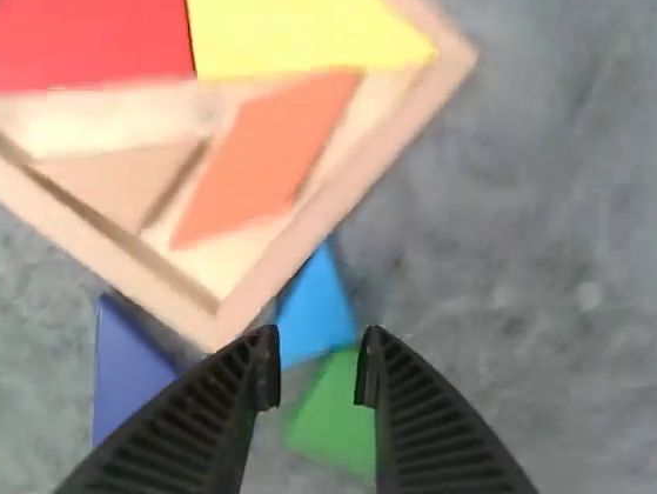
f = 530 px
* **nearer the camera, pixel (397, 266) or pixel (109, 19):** Pixel (109, 19)
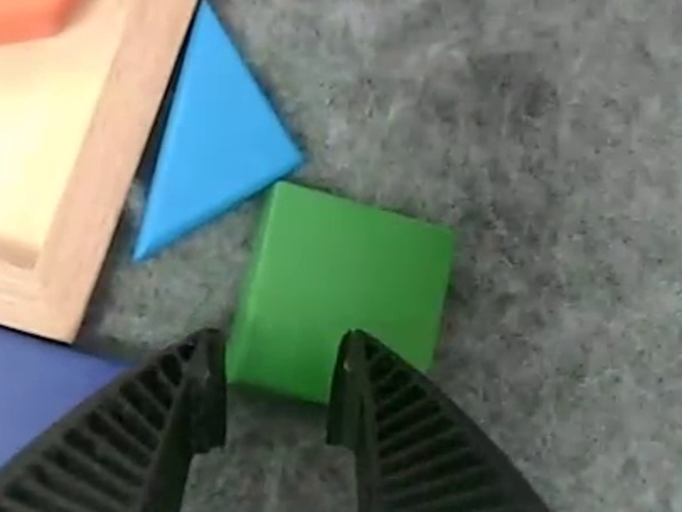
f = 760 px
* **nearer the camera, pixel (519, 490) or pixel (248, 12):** Pixel (519, 490)
